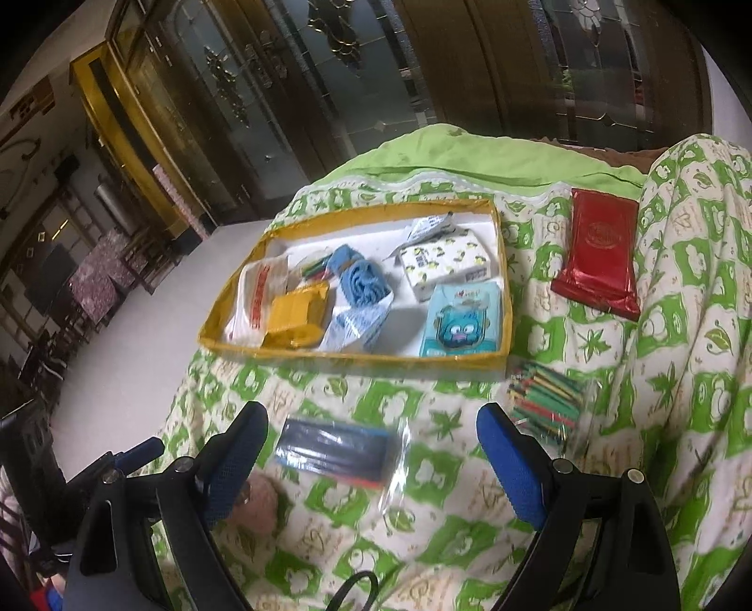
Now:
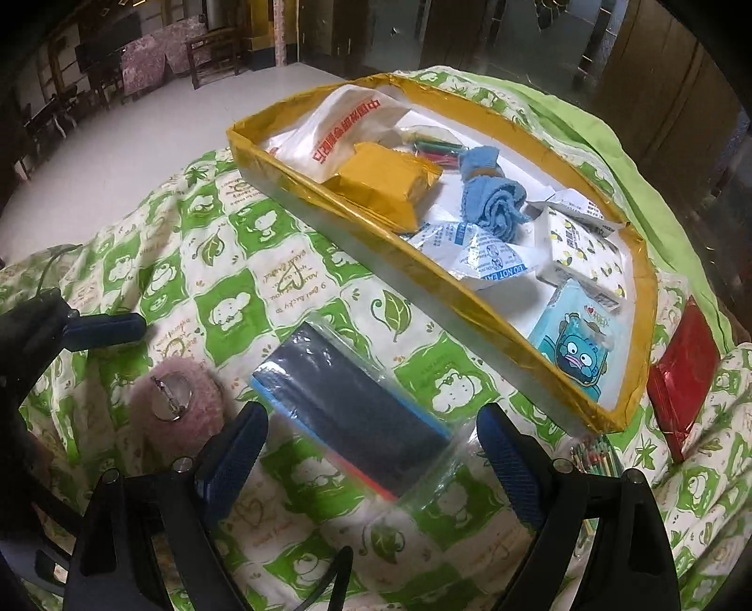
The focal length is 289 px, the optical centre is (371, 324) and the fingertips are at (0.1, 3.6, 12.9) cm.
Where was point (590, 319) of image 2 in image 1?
[462, 300]
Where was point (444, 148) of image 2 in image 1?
[322, 265]
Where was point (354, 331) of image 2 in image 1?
[320, 409]
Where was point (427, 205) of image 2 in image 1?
[330, 310]
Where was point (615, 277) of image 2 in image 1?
[470, 254]
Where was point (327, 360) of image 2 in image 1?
[304, 431]
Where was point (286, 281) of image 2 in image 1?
[277, 404]
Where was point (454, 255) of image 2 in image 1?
[342, 337]
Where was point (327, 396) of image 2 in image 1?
[315, 448]
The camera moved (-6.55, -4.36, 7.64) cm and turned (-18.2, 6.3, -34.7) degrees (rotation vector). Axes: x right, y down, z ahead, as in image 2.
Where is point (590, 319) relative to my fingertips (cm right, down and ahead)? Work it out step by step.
Match in image 1: (462, 300)
Lens distortion: too large to triangulate
Estimated depth ≈ 13.6 cm
Right of the camera ≈ 13.0 cm
Down from the camera ≈ -0.3 cm
Offset = (right, down, depth) - fingertips = (13.0, -0.3, 13.6) - (0.1, 3.6, 12.9) = (12.9, -3.9, 0.7) cm
Between the fingers? no
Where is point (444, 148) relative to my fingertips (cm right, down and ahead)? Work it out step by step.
Match in image 1: (322, 265)
Lens distortion: too large to triangulate
Estimated depth ≈ 18.3 cm
Right of the camera ≈ 5.5 cm
Down from the camera ≈ -13.2 cm
Offset = (right, down, depth) - fingertips = (5.5, -13.2, 18.3) - (0.1, 3.6, 12.9) = (5.4, -16.8, 5.4) cm
Between the fingers? no
